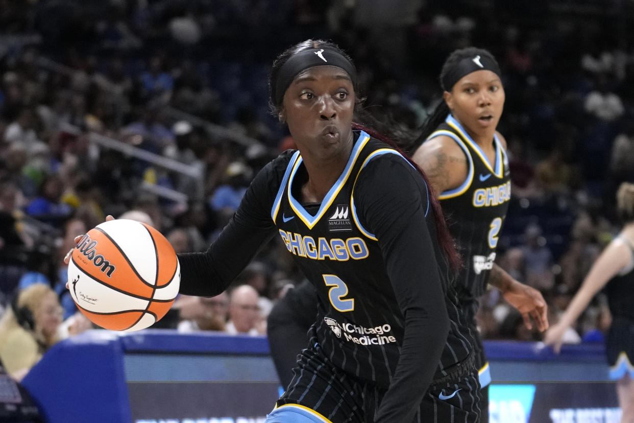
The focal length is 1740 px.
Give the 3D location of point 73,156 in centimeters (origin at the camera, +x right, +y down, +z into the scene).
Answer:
(-270, -61, 1922)

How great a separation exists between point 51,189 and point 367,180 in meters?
12.9

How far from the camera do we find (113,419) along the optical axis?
801cm

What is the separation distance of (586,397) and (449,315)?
6537 mm

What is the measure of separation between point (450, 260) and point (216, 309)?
21.2 feet

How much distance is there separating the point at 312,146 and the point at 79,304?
1074mm

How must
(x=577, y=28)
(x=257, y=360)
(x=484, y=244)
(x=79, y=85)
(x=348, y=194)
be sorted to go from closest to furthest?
(x=348, y=194), (x=484, y=244), (x=257, y=360), (x=79, y=85), (x=577, y=28)

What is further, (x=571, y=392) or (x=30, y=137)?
(x=30, y=137)

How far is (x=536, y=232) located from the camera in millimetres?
22531

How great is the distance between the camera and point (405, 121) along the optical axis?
25.4 meters

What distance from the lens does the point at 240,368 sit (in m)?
9.28

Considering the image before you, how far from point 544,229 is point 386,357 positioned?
19.1 m

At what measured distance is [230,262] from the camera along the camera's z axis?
6.17m

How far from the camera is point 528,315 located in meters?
8.36

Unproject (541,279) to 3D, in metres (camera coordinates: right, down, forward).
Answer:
(2.53, 0.76, 19.56)

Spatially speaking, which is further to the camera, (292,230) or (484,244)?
(484,244)

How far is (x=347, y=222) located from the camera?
516 centimetres

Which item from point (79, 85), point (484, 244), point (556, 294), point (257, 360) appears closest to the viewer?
point (484, 244)

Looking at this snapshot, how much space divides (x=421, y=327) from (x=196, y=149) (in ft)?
58.8

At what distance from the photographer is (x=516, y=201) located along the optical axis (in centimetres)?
2430

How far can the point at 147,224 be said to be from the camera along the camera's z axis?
6207mm

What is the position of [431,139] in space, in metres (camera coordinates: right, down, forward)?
(0.52, -0.33, 7.95)

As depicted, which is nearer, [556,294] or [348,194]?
[348,194]
